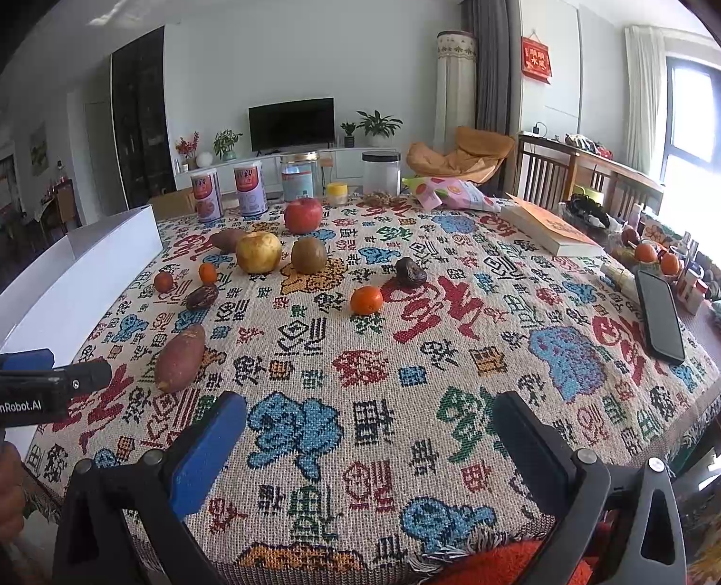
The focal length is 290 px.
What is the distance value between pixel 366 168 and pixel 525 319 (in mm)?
458

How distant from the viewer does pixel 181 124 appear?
2.307m

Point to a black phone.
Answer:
[660, 315]

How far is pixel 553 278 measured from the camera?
1.185 feet

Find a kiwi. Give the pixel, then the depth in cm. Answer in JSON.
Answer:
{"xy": [309, 255], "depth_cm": 36.0}

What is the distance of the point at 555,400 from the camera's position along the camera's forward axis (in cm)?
19.7

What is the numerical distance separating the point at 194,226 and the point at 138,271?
0.214 meters

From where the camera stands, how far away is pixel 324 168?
2.598m

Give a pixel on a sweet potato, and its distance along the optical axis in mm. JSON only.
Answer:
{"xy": [179, 358], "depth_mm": 208}

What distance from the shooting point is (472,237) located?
471mm

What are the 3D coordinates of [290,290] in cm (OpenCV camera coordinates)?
(-8.4, -0.3, 34.6)

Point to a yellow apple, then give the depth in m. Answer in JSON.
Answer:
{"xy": [259, 252], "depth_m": 0.356}

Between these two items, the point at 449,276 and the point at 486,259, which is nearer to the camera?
the point at 449,276

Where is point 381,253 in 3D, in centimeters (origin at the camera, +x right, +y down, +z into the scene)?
(3.1, -5.6, 42.1)

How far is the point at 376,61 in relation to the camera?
2.226 m

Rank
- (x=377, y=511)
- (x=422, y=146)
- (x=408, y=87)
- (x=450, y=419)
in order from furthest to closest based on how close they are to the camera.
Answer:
(x=408, y=87) > (x=422, y=146) > (x=450, y=419) > (x=377, y=511)

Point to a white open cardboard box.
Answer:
(78,277)

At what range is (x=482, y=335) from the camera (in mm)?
271

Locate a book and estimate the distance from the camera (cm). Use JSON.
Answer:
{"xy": [551, 230], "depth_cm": 43.0}

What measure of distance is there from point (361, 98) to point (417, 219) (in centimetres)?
260.9

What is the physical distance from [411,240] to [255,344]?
11.57 inches

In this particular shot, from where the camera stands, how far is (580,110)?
5.810 ft

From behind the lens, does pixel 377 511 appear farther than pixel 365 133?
No
